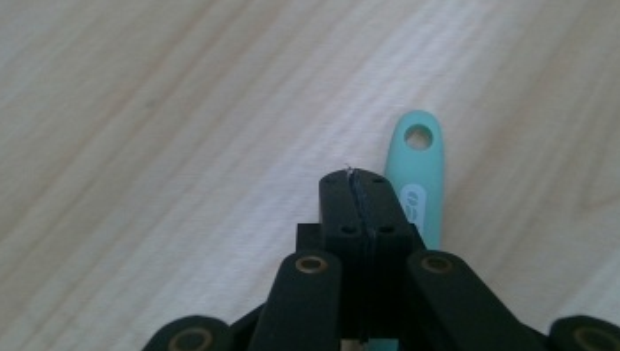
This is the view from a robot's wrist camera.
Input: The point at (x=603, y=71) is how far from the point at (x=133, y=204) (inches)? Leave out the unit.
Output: 6
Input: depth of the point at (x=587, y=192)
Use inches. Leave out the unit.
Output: 4
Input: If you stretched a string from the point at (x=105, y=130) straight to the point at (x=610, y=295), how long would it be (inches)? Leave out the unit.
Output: 6
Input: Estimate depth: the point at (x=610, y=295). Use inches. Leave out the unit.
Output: 4
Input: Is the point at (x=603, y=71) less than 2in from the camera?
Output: No
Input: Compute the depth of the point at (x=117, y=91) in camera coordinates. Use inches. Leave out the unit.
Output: 5
